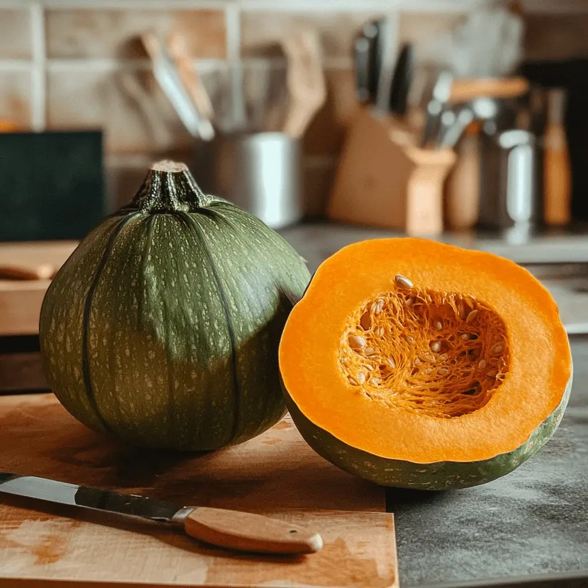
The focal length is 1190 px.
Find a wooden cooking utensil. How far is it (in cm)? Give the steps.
Pixel: (302, 79)
Edge pixels: (299, 137), (305, 28)
Size in the image = √((305 − 299)² + (137 − 28)²) = 109 px
True size ≈ 13.7 cm
Depth = focal length × true size ÷ size in the image = 1190 × 13.7 ÷ 109 = 149.6 cm
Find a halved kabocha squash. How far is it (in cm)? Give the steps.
Pixel: (425, 363)
Edge pixels: (282, 346), (571, 382)
Size in the image = √((571 − 282)² + (382 − 346)²) = 291 px
True size ≈ 20.4 cm
Depth = focal length × true size ÷ size in the image = 1190 × 20.4 ÷ 291 = 83.4 cm
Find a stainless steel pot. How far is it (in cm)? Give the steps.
Pixel: (257, 174)
Edge pixels: (206, 145), (301, 202)
Size in the image = √((301 − 206)² + (202 − 145)²) = 111 px
True size ≈ 13.5 cm
Depth = focal length × true size ÷ size in the image = 1190 × 13.5 ÷ 111 = 144.7 cm
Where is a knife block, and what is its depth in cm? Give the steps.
Pixel: (389, 177)
Edge pixels: (348, 131), (441, 230)
Size in the image = √((441 − 348)² + (230 − 131)²) = 136 px
True size ≈ 16.9 cm
Depth = focal length × true size ÷ size in the image = 1190 × 16.9 ÷ 136 = 147.9 cm
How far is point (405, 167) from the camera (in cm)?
144.2
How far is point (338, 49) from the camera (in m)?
1.531
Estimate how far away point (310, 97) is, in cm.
149.8
